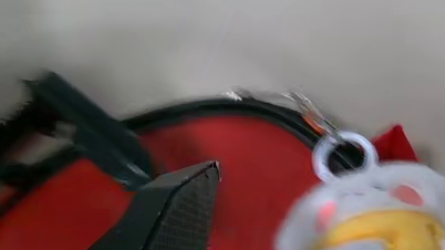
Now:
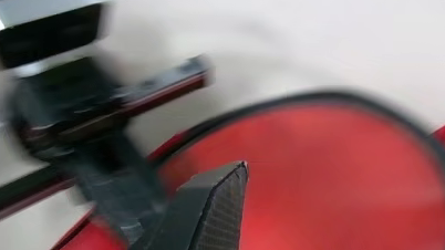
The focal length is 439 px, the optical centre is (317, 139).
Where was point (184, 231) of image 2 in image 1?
on the gripper
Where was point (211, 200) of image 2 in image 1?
on the gripper
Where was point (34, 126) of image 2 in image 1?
moved
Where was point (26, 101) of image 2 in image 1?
out of view
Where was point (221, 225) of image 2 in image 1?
on the gripper
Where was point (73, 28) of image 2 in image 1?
out of view
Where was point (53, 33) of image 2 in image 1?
out of view
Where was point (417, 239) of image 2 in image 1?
out of view
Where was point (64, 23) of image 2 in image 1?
out of view
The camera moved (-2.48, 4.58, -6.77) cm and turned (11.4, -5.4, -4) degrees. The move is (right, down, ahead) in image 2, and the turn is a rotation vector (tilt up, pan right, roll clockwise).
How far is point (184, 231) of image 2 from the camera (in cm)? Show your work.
In image 1: it moves with the camera, so can't triangulate
Estimated depth: about 6.9 cm
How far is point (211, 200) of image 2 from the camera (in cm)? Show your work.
In image 1: it moves with the camera, so can't triangulate
Estimated depth: about 7.7 cm
